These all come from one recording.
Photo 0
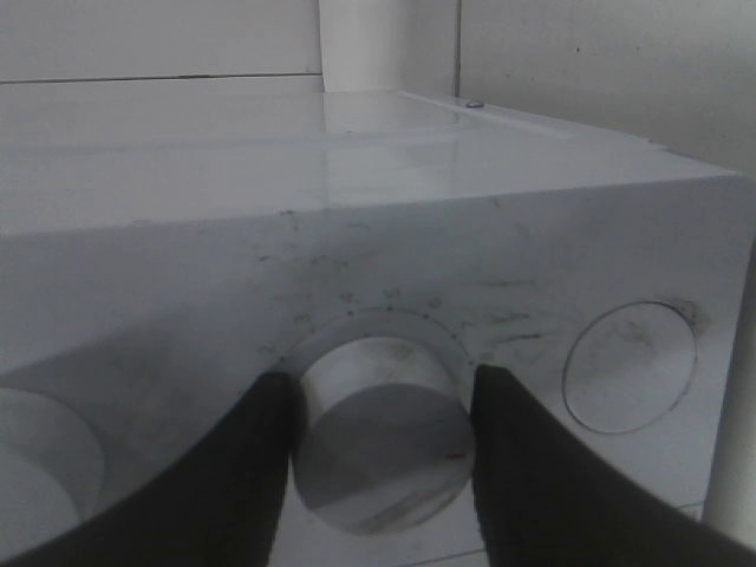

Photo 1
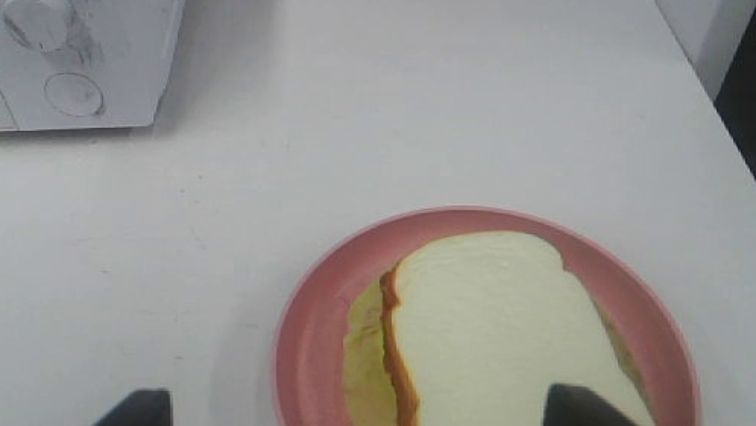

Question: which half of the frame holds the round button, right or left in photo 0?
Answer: right

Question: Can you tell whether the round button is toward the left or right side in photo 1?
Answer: left

